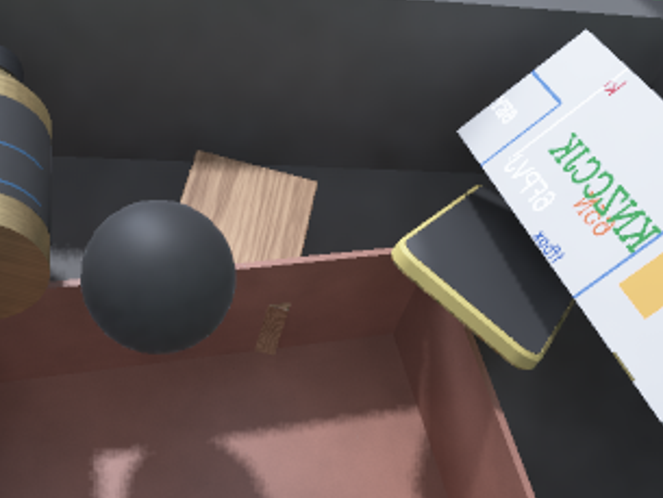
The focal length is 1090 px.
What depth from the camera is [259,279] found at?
450 mm

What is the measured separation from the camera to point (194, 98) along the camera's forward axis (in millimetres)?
524

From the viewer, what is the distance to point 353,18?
0.49m

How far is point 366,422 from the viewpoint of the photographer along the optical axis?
0.49 meters

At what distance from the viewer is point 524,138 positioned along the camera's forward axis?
18.61 inches

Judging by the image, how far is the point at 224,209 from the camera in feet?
1.62

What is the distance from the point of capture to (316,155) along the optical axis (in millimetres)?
569
